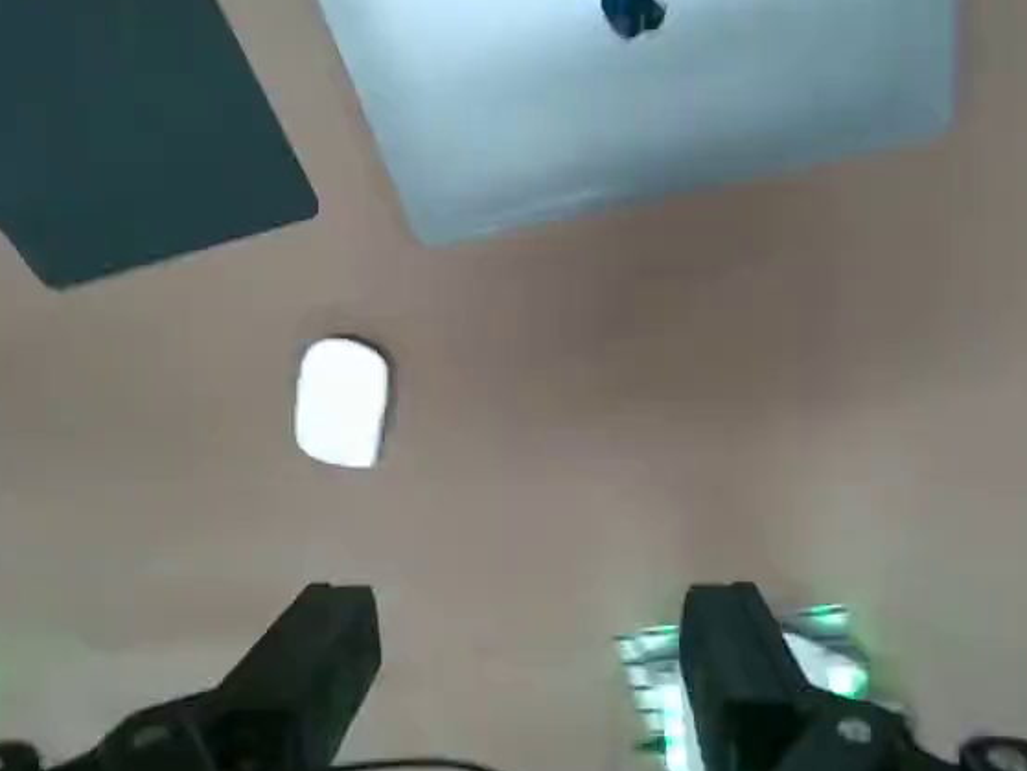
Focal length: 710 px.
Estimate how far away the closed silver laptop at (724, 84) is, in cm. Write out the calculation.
Actual size ≈ 31.2 cm
Endpoints: (354, 84), (952, 84)
Apparent size = 952 − 354 = 598 px
Distance = focal length × actual size ÷ apparent size = 710 × 31.2 ÷ 598 = 37.0 cm
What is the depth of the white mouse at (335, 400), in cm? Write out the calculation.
Actual size ≈ 6.6 cm
Endpoints: (296, 398), (391, 405)
Apparent size = √((391 − 296)² + (405 − 398)²) = 95 px
Distance = focal length × actual size ÷ apparent size = 710 × 6.6 ÷ 95 = 49.3 cm
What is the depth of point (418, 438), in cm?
52.2
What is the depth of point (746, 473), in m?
0.522
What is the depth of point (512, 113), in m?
0.380
